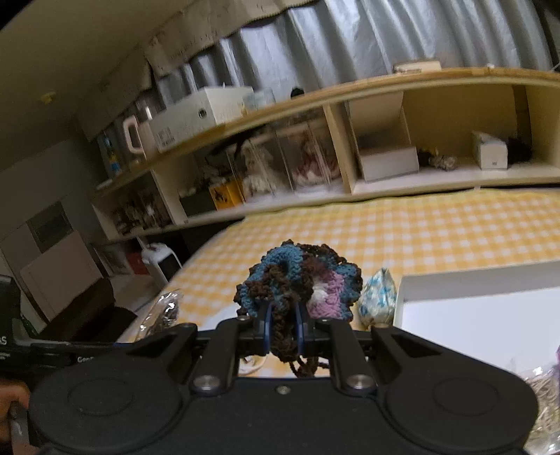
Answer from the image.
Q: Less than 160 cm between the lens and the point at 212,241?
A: yes
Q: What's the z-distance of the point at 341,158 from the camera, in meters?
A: 0.642 m
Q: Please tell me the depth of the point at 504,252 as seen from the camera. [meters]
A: 0.347 m
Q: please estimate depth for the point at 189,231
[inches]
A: 40.0 in
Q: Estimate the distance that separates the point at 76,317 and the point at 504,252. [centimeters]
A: 110.1 cm
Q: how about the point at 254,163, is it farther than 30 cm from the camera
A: yes
